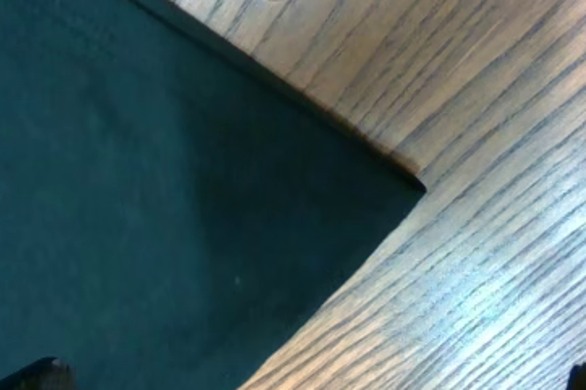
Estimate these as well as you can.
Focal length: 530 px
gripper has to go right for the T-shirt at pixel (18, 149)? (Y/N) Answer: N.
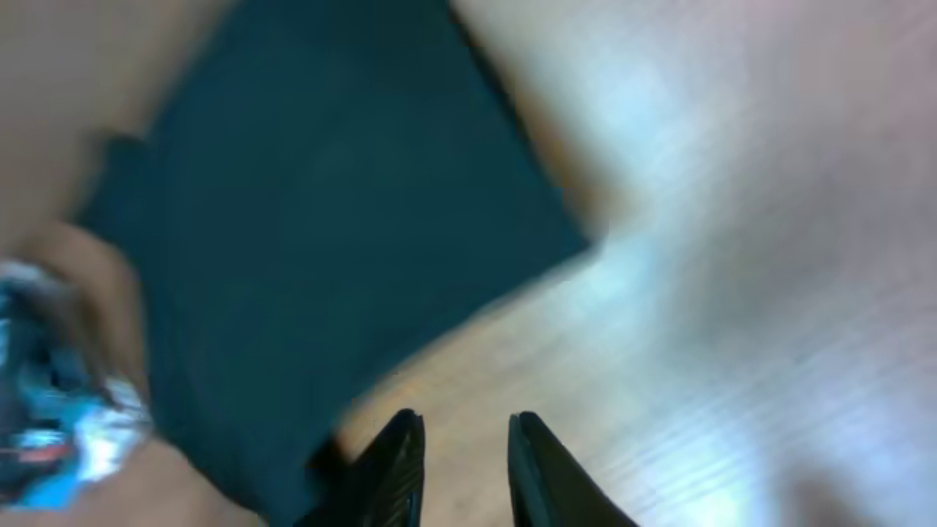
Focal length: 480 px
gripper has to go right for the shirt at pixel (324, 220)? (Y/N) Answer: N.
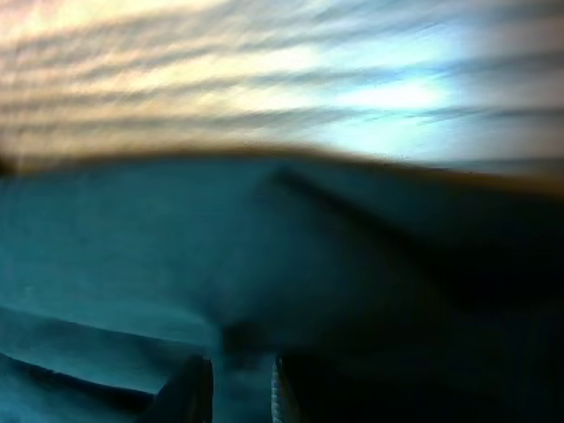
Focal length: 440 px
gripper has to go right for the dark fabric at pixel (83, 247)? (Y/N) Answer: N.
